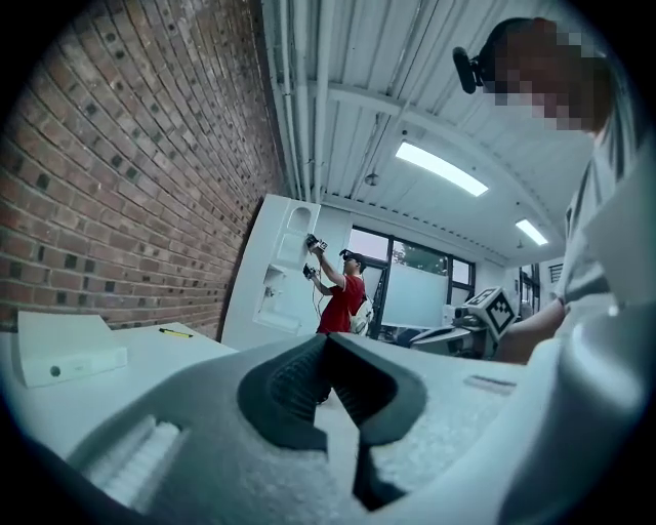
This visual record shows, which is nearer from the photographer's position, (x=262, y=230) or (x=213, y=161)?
(x=213, y=161)

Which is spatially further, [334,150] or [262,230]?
[334,150]

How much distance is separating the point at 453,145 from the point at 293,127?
176.2cm

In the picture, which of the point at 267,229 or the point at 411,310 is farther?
the point at 411,310

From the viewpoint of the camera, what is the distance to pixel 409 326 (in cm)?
282.8

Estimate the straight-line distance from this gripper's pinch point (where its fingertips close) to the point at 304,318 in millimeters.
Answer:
2335

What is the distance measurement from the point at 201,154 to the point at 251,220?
822 millimetres

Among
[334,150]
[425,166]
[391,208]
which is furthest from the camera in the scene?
[391,208]

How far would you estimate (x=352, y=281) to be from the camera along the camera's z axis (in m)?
1.249

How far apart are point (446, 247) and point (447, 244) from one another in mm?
96

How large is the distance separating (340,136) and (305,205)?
42.59 inches

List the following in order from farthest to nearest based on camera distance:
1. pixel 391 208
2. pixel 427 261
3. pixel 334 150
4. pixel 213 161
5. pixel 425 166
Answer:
pixel 427 261 → pixel 391 208 → pixel 334 150 → pixel 425 166 → pixel 213 161

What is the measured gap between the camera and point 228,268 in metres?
1.162

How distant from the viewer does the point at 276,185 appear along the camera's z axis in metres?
1.674

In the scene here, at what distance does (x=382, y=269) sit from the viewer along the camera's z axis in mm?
3010

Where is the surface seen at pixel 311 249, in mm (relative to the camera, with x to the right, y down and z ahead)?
(-133, -84, 1221)

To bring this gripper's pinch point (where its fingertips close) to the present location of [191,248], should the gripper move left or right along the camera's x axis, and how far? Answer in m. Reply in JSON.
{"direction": "left", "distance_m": 0.792}

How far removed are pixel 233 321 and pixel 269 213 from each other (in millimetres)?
1011

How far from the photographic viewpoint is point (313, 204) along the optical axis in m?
1.402

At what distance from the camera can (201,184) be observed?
65.7 centimetres

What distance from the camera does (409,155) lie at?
4.001 ft

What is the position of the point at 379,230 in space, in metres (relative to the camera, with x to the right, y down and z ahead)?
(1.083, -0.628, 3.099)

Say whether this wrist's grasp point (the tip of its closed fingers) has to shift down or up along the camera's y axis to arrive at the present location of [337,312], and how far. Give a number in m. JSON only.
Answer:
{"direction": "down", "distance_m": 0.378}

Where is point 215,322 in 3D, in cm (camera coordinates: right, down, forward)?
(-94.6, 52.7, 108.8)

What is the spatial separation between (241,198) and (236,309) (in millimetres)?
916

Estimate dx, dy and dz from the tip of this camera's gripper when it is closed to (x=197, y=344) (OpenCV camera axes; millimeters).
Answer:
(-617, 339, 432)

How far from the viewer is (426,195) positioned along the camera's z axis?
7.095 feet
